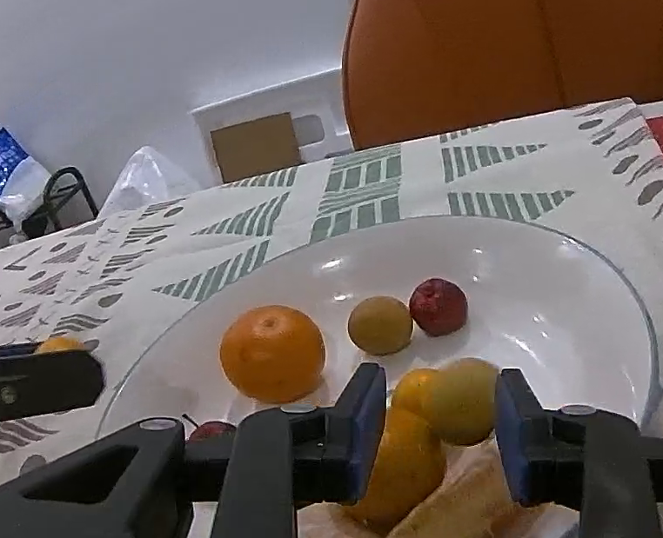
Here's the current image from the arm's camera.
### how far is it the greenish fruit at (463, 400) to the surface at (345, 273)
11.1 cm.

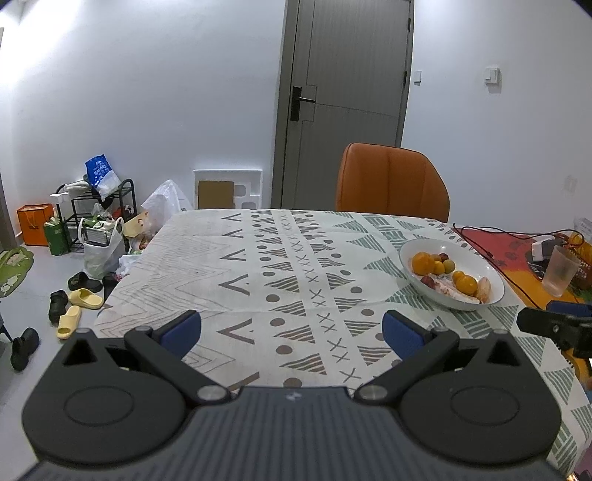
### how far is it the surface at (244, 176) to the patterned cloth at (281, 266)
146.9 cm.

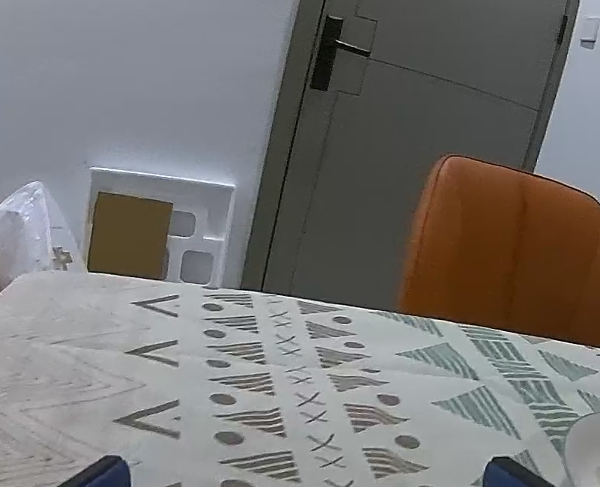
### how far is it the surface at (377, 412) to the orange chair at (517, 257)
58.1 cm.

